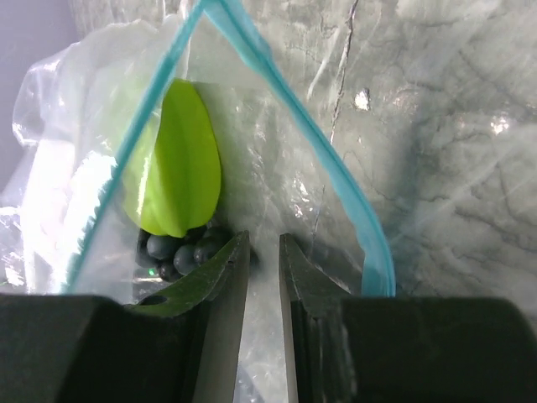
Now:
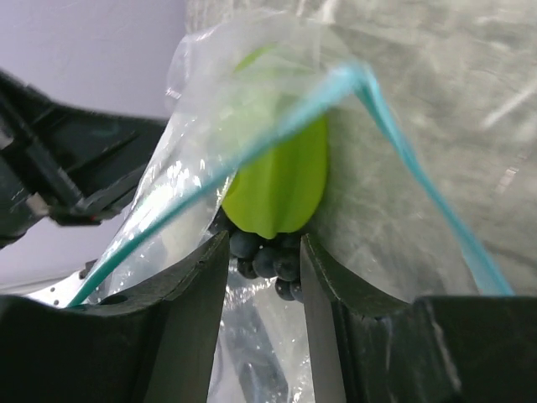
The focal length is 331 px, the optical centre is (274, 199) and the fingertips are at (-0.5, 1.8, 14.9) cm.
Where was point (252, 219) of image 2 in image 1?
[159, 222]
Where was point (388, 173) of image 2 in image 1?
[260, 151]
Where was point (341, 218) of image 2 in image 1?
[240, 202]
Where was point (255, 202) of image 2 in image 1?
[156, 204]
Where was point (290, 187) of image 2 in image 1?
[186, 183]
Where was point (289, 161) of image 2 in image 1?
[178, 158]
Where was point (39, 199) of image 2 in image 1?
out of view
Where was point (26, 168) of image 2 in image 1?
out of view
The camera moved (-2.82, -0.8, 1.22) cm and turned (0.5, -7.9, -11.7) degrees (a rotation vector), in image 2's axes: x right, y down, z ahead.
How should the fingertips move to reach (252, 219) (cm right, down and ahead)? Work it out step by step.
In image 1: (159, 222)
Lens distortion: small
With the camera's turn undone = (159, 222) rotated by (-0.5, 7.9, 11.7) degrees = (205, 206)
Parallax in x = 205 − 252 = -47 px
Pixels from centre = 205 − 274 = -69 px
Depth = (focal length × move right − pixels from centre × move ahead) ÷ parallax = (331 × (-2.82) − (-69) × 1.22) ÷ (-47) = (-933.42 − (-84.18)) ÷ (-47) = -849.24 ÷ (-47) = 18.1 cm
Right of the camera = (x − centre x) × depth ÷ focal length = (252 − 274) × 18.1 ÷ 331 = -1.2 cm
Down from the camera = (y − centre y) × depth ÷ focal length = (219 − 199) × 18.1 ÷ 331 = 1.1 cm
Offset = (right, down, depth) − fingertips = (-1.2, 1.1, 18.1) − (-0.5, 1.8, 14.9) = (-0.7, -0.7, 3.2) cm
Would the fingertips close on that exact spot? no
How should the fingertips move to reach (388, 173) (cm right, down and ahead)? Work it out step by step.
In image 1: (260, 151)
Lens distortion: small
With the camera's turn undone = (260, 151) rotated by (-0.5, 7.9, 11.7) degrees = (315, 156)
Parallax in x = 315 − 388 = -73 px
Pixels from centre = 315 − 274 = 41 px
Depth = (focal length × move right − pixels from centre × move ahead) ÷ parallax = (331 × (-2.82) − 41 × 1.22) ÷ (-73) = (-933.42 − 50.02) ÷ (-73) = -983.44 ÷ (-73) = 13.5 cm
Right of the camera = (x − centre x) × depth ÷ focal length = (388 − 274) × 13.5 ÷ 331 = 4.6 cm
Down from the camera = (y − centre y) × depth ÷ focal length = (173 − 199) × 13.5 ÷ 331 = -1.1 cm
Offset = (right, down, depth) − fingertips = (4.6, -1.1, 13.5) − (-0.5, 1.8, 14.9) = (5.1, -2.9, -1.4) cm
Would the fingertips close on that exact spot? no
